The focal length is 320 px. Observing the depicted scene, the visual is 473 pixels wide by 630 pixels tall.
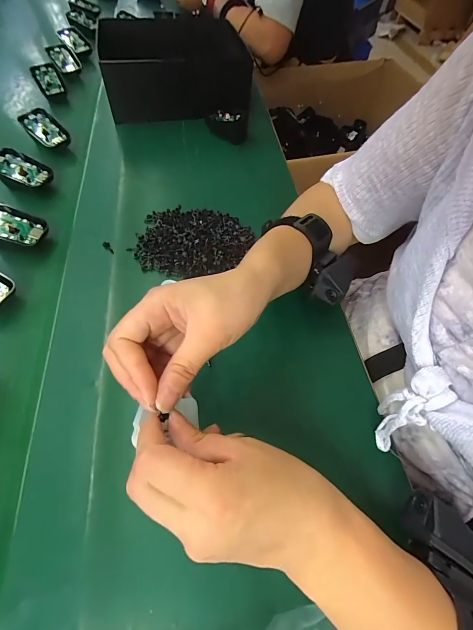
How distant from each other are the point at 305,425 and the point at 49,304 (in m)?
0.30

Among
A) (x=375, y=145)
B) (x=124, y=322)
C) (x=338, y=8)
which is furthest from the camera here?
(x=338, y=8)

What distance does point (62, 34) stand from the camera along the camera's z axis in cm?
60.9

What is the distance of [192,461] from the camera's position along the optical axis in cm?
16.6

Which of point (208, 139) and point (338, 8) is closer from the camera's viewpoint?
point (208, 139)

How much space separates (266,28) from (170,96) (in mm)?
297

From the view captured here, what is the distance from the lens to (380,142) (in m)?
0.27

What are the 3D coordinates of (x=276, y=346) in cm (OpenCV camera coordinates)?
(4.1, 3.2, 32.6)

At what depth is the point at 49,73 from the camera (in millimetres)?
528

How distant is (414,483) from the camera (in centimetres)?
30.9

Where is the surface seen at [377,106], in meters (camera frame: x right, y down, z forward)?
(0.426, -0.630, 0.923)

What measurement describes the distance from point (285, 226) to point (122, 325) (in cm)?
17.1

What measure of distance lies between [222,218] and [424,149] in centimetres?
23.0

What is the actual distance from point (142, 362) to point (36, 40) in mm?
1328

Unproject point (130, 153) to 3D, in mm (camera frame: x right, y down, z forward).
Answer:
(-154, -235, 457)

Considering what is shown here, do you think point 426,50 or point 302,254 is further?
point 426,50

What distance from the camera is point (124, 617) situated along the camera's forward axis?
8.64 inches

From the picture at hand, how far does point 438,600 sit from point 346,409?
146 millimetres

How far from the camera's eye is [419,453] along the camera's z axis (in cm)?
29.3

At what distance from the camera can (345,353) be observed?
0.32m

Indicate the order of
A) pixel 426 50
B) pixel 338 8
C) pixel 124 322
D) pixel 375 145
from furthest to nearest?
pixel 426 50, pixel 338 8, pixel 375 145, pixel 124 322

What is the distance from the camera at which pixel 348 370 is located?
312 millimetres

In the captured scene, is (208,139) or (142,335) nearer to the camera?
(142,335)
